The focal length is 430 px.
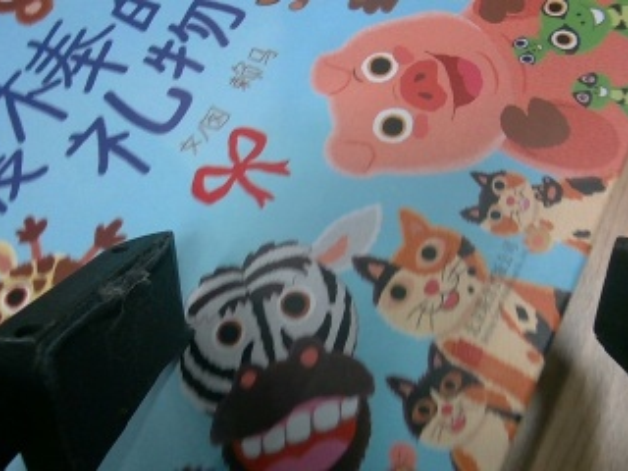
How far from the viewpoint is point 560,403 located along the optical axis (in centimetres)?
10.3

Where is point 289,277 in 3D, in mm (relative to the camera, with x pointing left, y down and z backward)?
(6, 11, -109)

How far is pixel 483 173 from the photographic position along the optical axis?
11.6 cm

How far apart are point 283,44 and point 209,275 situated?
0.079m

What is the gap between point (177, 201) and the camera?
125 millimetres

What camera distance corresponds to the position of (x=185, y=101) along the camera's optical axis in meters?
0.136

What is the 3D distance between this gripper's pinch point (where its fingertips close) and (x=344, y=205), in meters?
0.020

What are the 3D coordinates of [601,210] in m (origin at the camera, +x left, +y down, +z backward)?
(-0.078, -0.007, -0.109)

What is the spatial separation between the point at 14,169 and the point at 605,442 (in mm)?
180

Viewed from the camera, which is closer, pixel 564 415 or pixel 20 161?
pixel 564 415

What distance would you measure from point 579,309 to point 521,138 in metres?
0.050

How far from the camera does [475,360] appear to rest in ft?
0.326

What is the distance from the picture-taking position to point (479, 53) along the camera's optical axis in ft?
0.422

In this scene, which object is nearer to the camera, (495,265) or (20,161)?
(495,265)

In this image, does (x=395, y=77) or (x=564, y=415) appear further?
(x=395, y=77)

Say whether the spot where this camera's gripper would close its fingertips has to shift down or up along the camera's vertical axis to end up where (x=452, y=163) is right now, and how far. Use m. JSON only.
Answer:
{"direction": "up", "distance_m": 0.028}

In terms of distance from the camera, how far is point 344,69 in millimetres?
132

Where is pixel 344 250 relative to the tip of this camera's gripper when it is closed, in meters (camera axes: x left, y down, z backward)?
(0.011, -0.004, -0.001)

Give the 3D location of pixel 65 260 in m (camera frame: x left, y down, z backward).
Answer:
(0.066, 0.007, -0.120)

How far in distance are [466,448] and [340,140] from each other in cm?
8.6

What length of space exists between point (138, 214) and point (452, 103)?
97mm

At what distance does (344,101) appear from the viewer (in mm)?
129

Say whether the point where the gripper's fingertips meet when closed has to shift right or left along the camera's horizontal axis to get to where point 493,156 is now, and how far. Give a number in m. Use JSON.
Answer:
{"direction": "right", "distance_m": 0.032}

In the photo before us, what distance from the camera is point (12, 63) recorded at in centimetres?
14.9

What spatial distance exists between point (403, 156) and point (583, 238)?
53 millimetres
